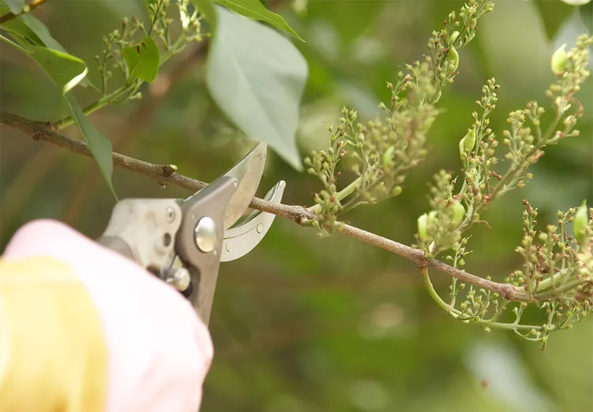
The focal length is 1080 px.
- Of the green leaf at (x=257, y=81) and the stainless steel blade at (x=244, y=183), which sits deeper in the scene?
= stainless steel blade
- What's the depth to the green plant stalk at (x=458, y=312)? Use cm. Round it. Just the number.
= 59
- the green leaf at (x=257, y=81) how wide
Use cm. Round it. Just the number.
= 5
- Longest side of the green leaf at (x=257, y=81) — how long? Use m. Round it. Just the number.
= 0.08
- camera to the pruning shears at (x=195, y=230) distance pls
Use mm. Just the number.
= 551
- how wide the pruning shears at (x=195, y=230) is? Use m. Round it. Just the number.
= 0.06
